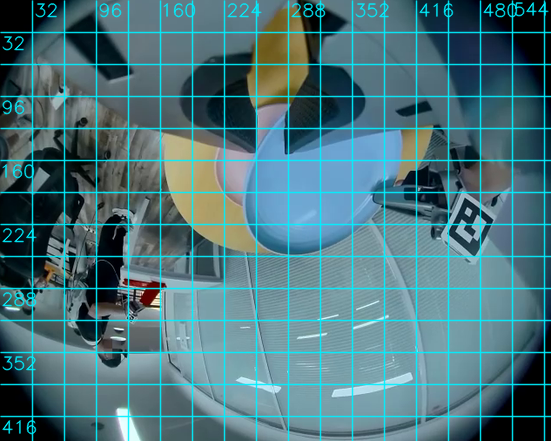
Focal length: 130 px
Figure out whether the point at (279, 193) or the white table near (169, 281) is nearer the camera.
That would be the point at (279, 193).
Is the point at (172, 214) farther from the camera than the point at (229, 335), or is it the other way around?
That's the point at (172, 214).
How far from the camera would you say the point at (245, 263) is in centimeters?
It's about 131.5 centimeters away.
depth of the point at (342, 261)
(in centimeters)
About 83.5 centimeters from the camera.
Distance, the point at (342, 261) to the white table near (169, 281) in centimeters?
Close to 151.5 centimeters.
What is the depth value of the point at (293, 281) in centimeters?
About 98.5 centimeters.
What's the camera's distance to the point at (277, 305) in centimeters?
Close to 98.3 centimeters.
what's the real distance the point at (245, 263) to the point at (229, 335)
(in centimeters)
My estimate is 84.6 centimeters.
